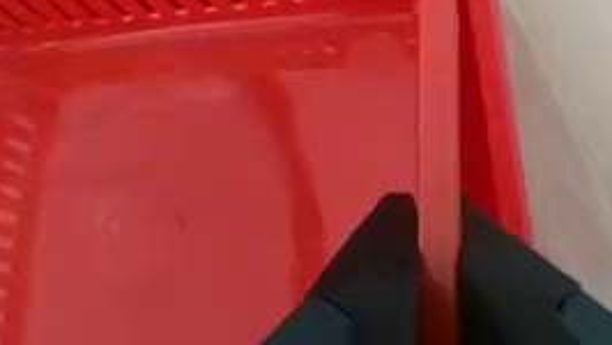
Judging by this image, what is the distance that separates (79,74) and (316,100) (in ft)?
0.220

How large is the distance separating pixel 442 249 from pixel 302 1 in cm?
10.5

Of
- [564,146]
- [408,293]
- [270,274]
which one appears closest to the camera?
[408,293]

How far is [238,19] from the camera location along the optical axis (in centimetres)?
19.0

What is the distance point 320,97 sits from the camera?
0.590 ft

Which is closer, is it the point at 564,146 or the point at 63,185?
the point at 63,185

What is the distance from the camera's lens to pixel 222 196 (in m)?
0.183

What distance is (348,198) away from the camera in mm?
172

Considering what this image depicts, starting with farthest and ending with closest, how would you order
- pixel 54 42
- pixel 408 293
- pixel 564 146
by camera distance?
1. pixel 564 146
2. pixel 54 42
3. pixel 408 293

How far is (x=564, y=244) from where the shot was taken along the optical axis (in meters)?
0.341

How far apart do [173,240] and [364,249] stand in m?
0.108

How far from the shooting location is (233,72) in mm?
189

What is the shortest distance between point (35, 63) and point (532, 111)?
0.738 ft

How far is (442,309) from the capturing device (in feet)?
0.290

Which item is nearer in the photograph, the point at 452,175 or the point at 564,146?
the point at 452,175

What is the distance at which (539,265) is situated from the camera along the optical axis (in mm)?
79

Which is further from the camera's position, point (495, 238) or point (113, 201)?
point (113, 201)

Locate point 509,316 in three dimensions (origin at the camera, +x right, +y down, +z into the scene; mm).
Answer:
(19, 13, 71)

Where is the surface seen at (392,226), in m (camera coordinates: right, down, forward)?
(0.010, 0.006, 0.090)

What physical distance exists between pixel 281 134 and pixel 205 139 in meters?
0.020

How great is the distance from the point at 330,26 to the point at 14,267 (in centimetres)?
9.9

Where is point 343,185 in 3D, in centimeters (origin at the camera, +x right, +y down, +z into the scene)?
(0.9, 0.3, 17.3)

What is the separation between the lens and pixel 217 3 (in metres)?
0.184
